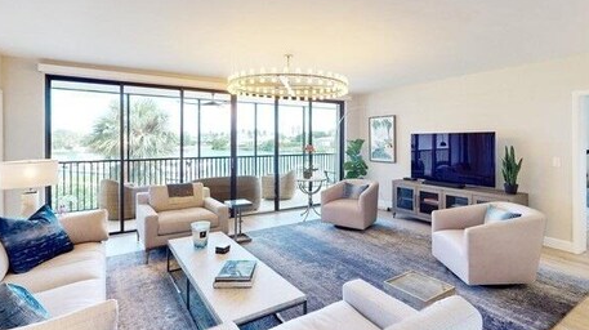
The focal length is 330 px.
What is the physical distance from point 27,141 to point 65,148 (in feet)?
1.64

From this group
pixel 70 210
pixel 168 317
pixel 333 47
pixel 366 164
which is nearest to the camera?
pixel 168 317

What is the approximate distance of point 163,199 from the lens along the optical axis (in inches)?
168

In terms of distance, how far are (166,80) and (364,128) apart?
3981mm

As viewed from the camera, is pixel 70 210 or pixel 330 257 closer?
pixel 330 257

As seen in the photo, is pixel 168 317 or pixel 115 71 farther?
pixel 115 71

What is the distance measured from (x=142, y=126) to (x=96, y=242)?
2388mm

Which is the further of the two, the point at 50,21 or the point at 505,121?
the point at 505,121

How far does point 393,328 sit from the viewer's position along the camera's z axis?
1091 mm

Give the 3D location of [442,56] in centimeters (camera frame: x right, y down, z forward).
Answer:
(178, -131, 378)

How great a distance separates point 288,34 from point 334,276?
7.87 ft

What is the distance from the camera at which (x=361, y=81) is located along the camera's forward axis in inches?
215

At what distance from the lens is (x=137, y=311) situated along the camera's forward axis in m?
2.74

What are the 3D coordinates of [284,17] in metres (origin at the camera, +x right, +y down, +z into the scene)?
(-0.08, -1.21, 2.58)

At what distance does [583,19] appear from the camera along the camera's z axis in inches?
102

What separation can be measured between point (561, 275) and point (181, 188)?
438 centimetres

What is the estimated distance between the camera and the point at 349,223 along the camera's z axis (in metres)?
4.82

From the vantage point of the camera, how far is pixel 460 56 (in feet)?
12.4

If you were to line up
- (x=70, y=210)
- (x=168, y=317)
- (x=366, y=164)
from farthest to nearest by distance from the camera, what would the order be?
(x=366, y=164) → (x=70, y=210) → (x=168, y=317)

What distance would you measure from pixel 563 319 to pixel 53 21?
15.7ft

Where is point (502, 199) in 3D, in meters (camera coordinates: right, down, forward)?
(2.65, 0.42, 4.16)

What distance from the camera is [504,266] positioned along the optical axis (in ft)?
9.69

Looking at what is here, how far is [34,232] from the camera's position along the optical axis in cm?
265
